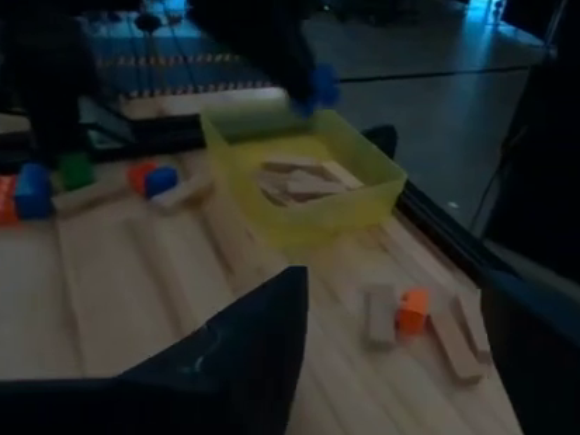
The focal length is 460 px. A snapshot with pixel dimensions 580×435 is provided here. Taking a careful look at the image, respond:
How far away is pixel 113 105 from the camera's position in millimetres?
750

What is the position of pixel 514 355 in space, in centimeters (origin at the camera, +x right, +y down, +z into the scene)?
(4.4, 2.7, 8.4)

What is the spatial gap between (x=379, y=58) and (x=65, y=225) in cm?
357.1

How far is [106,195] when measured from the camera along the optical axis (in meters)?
0.566

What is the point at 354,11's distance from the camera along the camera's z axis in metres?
4.829

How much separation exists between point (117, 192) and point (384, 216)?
1.060ft

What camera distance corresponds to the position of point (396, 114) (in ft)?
9.332

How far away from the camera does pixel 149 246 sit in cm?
51.8

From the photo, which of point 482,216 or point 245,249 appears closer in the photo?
point 245,249

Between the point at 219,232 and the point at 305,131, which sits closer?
the point at 219,232

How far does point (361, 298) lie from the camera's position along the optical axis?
0.476 meters

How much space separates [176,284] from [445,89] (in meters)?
3.276

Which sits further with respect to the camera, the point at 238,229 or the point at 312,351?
the point at 238,229

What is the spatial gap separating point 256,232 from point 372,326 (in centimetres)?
18.5

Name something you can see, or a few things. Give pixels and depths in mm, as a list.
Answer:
- yellow tray (304,176): 614 mm

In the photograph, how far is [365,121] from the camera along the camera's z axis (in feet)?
8.961

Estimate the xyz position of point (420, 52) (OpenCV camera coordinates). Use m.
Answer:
(1.165, -1.473, 3.925)

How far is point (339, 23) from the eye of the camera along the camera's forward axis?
4386mm
